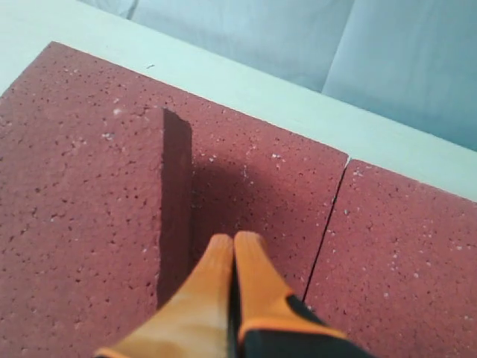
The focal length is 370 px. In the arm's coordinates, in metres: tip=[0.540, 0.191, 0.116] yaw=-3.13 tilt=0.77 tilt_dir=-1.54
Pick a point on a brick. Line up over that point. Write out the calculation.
Brick: pixel (395, 279)
Spot straight below the gripper: (236, 288)
Error right in the picture ≈ 0.089 m
Error up in the picture ≈ 0.006 m
Picture right, in the arm's axes = (cos(yaw), sin(yaw)) = (cos(-3.13), sin(-3.13)) = (-1.000, -0.012)
Picture up, in the arm's axes = (-sin(yaw), cos(yaw)) = (0.012, -1.000)
Move = error right × picture right + error up × picture up = 0.089 × (-1.000, -0.012) + 0.006 × (0.012, -1.000) = (-0.089, -0.007) m
Target = tip + move = (0.540, 0.191) + (-0.089, -0.007) = (0.451, 0.184) m
Distance to move = √((-0.089)² + (-0.007)²) = 0.089 m
Already lined up (within 0.02 m)? 0.089 ≥ 0.02, so no
